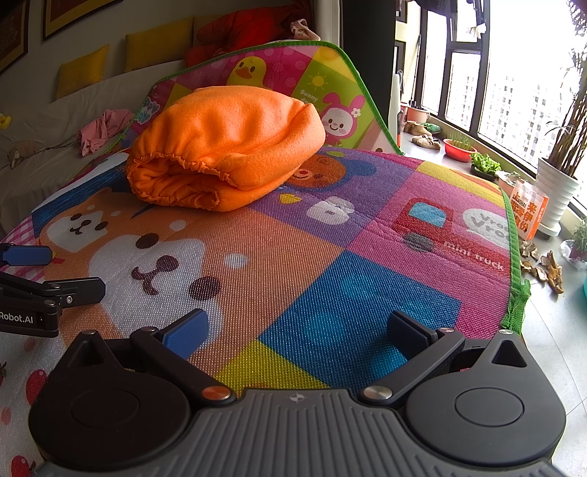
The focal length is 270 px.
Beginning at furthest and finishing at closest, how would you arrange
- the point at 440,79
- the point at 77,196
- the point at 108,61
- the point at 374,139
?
the point at 440,79 → the point at 108,61 → the point at 374,139 → the point at 77,196

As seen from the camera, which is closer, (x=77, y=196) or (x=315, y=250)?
(x=315, y=250)

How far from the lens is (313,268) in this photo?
0.187 m

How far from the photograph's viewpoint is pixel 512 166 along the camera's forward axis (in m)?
1.596

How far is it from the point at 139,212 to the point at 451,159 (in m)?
2.435

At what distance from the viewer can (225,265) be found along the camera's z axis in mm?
190

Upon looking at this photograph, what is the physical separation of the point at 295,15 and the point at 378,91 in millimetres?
480

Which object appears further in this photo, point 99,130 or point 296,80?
point 99,130

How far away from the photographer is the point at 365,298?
166 millimetres

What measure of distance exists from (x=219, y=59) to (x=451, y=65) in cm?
296.0

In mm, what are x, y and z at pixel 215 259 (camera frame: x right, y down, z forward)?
(-60, 9, 193)

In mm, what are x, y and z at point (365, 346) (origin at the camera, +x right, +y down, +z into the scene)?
(37, 53, 139)

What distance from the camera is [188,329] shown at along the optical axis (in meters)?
0.100

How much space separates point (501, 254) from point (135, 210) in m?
0.362

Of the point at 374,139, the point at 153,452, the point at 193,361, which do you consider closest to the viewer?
the point at 153,452

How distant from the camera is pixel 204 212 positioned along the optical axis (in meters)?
0.245

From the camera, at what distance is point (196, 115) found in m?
0.214

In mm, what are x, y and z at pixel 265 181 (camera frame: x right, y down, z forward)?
(-27, -58, 233)

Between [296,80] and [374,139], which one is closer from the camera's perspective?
[296,80]

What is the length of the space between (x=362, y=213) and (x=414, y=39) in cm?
377.5

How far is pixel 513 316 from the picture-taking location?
0.468ft

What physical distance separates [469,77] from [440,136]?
775 mm

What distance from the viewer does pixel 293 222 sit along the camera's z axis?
0.231m
